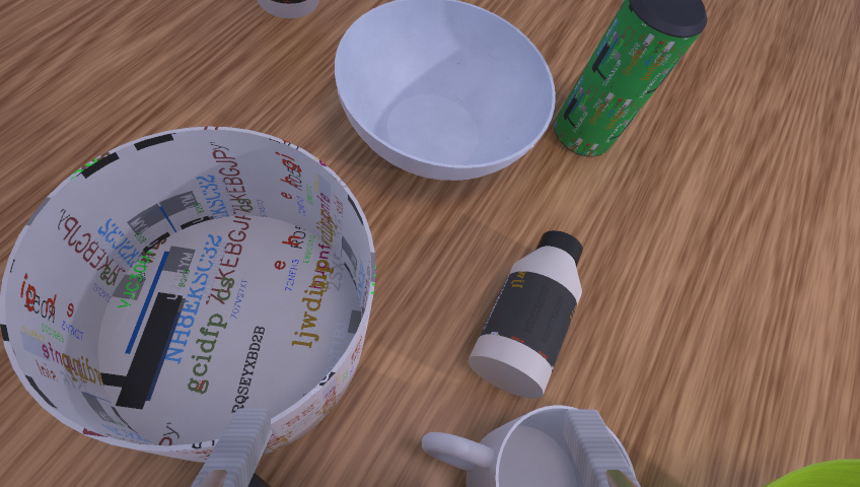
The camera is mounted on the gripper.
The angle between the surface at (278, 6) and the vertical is 0°.
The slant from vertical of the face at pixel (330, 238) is 1°.
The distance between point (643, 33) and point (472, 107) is 5.7 in.
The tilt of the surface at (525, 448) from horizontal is 0°.
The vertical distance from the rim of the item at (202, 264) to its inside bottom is 3.6 in.
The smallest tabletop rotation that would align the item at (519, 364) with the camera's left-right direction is 63°.
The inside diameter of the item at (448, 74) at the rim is 6.0 in.
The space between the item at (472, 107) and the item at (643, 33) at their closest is 1.0 in.
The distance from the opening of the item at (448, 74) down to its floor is 2.4 in.
